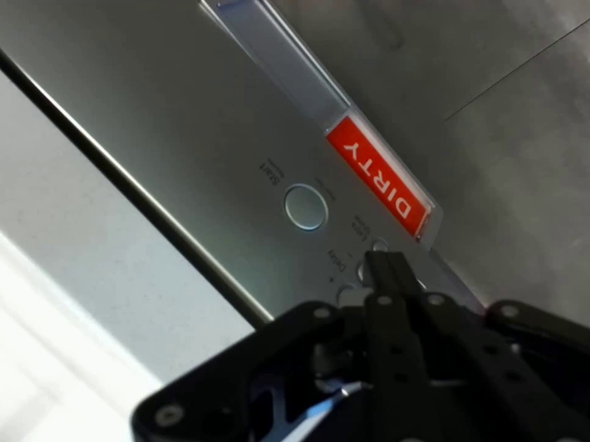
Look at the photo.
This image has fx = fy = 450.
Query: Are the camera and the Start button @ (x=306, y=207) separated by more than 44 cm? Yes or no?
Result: No.
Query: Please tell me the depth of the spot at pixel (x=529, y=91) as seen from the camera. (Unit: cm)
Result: Relative to the camera, the spot at pixel (x=529, y=91) sits at a depth of 80.3 cm.
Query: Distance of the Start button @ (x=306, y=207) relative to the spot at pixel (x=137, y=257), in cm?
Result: Taking depth into account, the spot at pixel (x=137, y=257) and the Start button @ (x=306, y=207) are 7.7 cm apart.
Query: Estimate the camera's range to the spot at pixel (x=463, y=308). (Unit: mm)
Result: The spot at pixel (x=463, y=308) appears at a camera distance of 125 mm.
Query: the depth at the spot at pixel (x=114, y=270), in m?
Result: The range from the camera to the spot at pixel (x=114, y=270) is 0.148 m.
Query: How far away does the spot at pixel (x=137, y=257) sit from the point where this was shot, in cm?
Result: From where the picture was taken, the spot at pixel (x=137, y=257) is about 15.4 cm away.
